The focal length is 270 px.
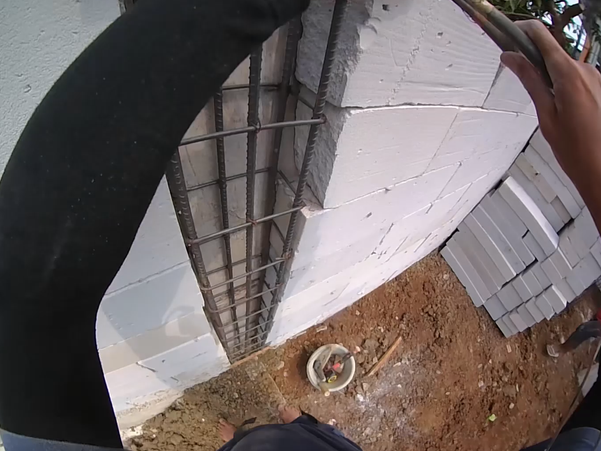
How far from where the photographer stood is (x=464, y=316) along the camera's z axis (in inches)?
62.54

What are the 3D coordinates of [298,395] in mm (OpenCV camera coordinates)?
(15, 893, 1237)

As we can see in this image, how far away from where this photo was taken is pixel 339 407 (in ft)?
3.958

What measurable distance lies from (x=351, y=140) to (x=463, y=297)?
1834 mm

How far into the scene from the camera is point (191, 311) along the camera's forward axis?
1.611 feet

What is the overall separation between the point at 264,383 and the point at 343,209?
1133 mm

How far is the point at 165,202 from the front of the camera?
10.48 inches

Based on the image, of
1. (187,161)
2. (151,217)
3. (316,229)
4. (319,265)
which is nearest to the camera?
(151,217)

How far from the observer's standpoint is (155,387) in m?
0.860

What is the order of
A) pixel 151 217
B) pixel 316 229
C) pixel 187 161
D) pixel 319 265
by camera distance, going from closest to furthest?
pixel 151 217 < pixel 187 161 < pixel 316 229 < pixel 319 265

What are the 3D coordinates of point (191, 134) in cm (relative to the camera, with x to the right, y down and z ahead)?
(-13.8, -12.3, 32.2)

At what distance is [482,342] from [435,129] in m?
1.712

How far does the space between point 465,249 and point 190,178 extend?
1.882m

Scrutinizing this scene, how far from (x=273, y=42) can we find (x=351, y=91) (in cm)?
11.7

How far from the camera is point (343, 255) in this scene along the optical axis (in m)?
0.740

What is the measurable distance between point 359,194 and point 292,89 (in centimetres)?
23.8

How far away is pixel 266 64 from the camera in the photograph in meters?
0.308

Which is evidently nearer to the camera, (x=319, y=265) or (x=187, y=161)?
(x=187, y=161)

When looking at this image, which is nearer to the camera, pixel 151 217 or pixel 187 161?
pixel 151 217

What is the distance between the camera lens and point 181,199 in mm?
277

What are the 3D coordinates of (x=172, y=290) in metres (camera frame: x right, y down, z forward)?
(-0.209, 0.105, 0.401)

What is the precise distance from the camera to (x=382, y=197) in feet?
1.865
